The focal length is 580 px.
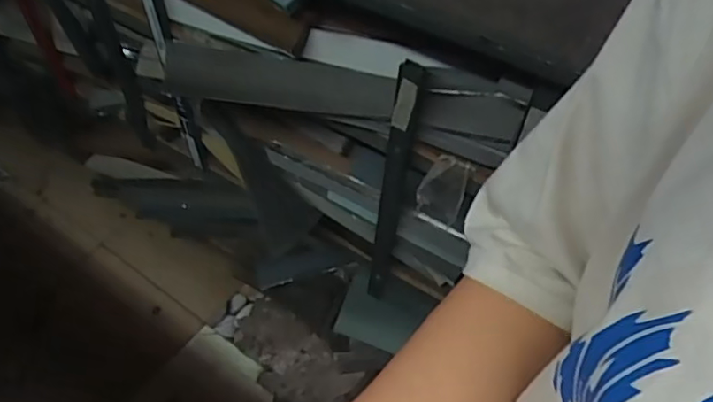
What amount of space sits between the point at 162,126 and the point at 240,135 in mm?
241

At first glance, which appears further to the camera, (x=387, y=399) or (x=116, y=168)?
(x=116, y=168)

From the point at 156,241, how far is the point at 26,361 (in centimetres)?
43.2

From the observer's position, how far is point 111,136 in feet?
4.975

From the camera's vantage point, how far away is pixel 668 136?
0.228 m

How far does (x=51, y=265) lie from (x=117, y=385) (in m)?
0.397

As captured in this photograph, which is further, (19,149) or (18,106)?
(19,149)

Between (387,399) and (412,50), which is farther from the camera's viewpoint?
(412,50)

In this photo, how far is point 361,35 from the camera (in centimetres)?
78.4

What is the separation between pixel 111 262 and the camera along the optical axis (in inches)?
60.75

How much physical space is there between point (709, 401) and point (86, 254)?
1.609 metres

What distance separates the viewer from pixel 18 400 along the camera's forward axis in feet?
4.009

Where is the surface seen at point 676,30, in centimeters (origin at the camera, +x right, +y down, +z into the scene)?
(12.4, -6.6, 22.7)

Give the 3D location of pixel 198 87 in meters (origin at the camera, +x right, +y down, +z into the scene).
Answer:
(-0.236, -0.170, 0.869)

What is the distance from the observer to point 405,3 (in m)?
0.565

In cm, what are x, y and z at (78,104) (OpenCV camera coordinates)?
(-70.8, -24.4, 148.4)

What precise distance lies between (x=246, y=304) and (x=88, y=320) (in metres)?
0.376

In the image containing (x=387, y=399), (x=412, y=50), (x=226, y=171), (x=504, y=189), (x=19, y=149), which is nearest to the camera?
(x=387, y=399)

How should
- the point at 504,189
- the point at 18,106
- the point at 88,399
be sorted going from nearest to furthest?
the point at 504,189
the point at 88,399
the point at 18,106

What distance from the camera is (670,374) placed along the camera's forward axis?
0.174 m

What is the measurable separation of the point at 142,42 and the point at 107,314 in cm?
71.4

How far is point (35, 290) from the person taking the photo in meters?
1.416

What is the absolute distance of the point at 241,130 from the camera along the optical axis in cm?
101.0
